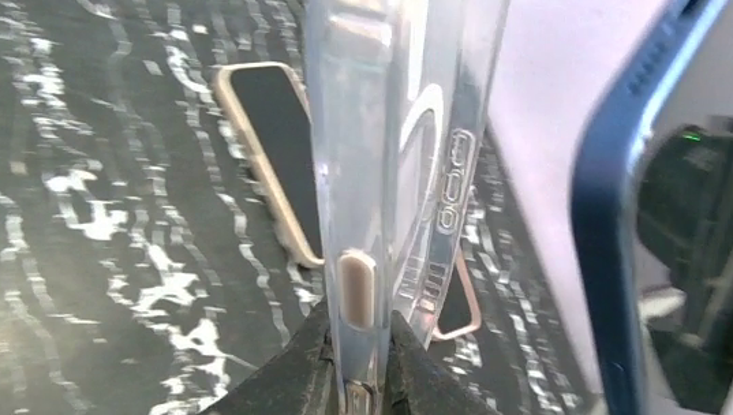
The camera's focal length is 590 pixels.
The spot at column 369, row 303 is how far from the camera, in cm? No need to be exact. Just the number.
9

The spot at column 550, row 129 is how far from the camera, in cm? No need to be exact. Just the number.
74

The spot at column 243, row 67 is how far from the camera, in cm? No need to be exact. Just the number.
43

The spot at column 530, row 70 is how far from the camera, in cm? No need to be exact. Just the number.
74

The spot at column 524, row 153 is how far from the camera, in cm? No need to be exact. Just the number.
75

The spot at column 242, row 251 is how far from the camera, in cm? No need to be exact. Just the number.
38

